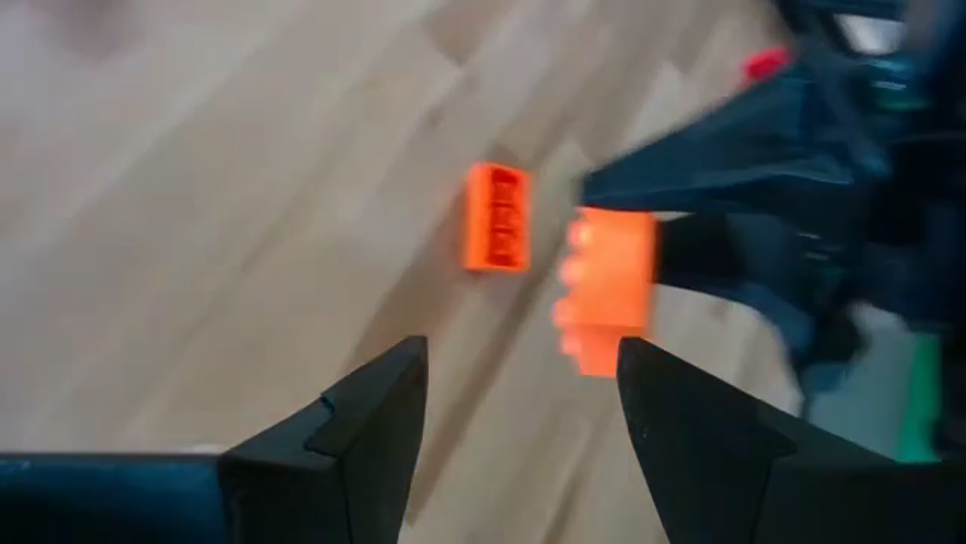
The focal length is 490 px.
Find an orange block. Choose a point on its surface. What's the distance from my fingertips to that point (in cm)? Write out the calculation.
Where the fingertips would meet: pixel (531, 362), depth ≈ 11.0 cm
Orange block: pixel (498, 183), depth ≈ 30.5 cm
Ahead = object depth - fingertip depth = 30.5 - 11.0 = 19.5 cm
Right of the fingertips ≈ -0.2 cm
Down from the fingertips ≈ -7.7 cm
Distance = sqrt(ahead^2 + right^2 + down^2) = sqrt(19.5^2 + (-0.2)^2 + (-7.7)^2) = 21.0 cm
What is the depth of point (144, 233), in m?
0.226
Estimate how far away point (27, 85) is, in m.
0.209
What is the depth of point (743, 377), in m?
0.443
